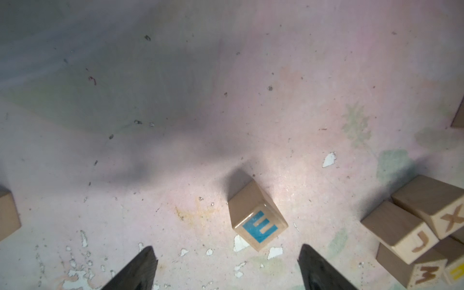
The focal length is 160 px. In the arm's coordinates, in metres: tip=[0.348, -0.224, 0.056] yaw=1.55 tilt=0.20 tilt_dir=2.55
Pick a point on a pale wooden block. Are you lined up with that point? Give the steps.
Pale wooden block: at (418, 275)
Where the gripper would land: (221, 206)
Offset right in the picture ≈ 0.164 m
Offset up in the picture ≈ -0.054 m
Picture right, in the arm's axes = (cos(yaw), sin(yaw)) = (cos(1.55), sin(1.55)) = (0.021, 1.000)
Picture up, in the arm's axes = (-sin(yaw), cos(yaw)) = (-1.000, 0.021)
Move = offset right × picture right + offset up × picture up = 0.164 × (0.021, 1.000) + (-0.054) × (-1.000, 0.021) = (0.057, 0.163) m
Target = tip + move = (0.348, -0.224) + (0.057, 0.163) = (0.405, -0.061) m
Distance to move = √(0.057² + 0.163²) = 0.173 m
Lined up (within 0.02 m)? 0.173 ≥ 0.02, so no
